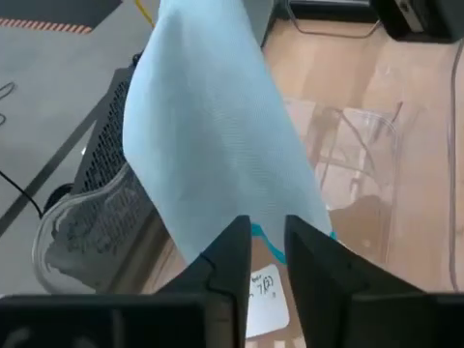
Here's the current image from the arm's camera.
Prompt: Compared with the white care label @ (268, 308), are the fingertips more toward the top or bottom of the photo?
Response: top

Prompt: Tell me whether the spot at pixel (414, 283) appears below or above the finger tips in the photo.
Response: below

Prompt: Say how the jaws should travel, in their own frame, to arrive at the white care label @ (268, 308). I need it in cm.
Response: right 0.8 centimeters, down 9.3 centimeters, forward 6.3 centimeters

